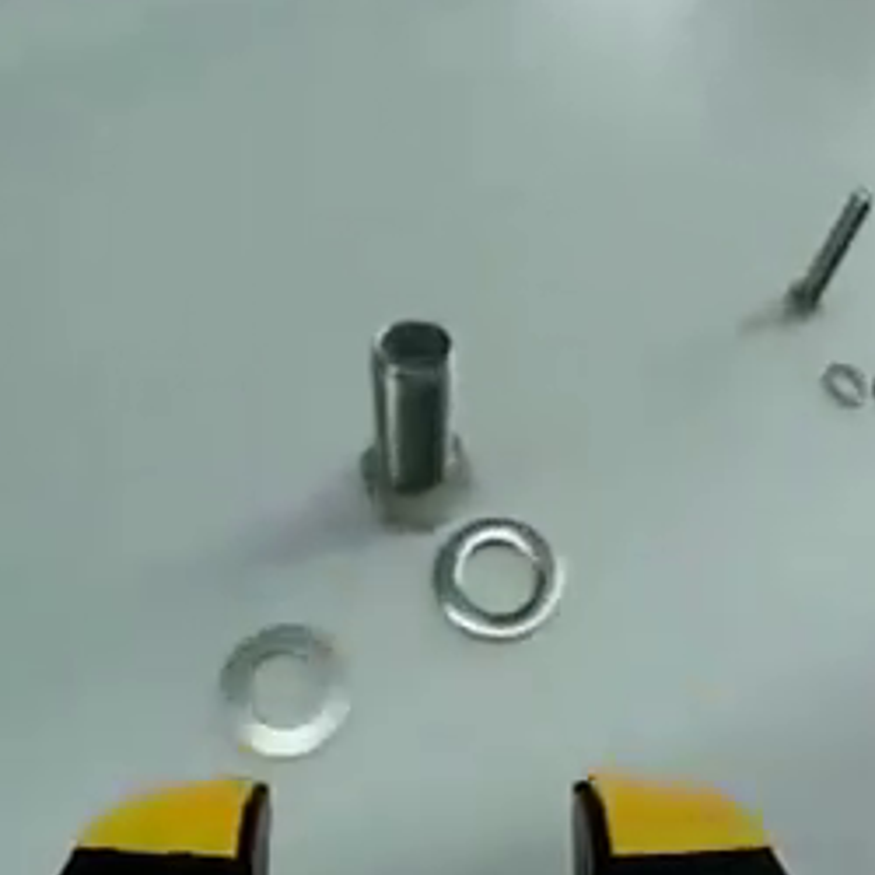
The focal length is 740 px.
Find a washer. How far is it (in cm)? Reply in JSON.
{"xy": [484, 533], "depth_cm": 21.1}
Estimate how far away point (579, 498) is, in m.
0.217
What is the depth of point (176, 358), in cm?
24.3
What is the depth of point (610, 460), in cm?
22.3
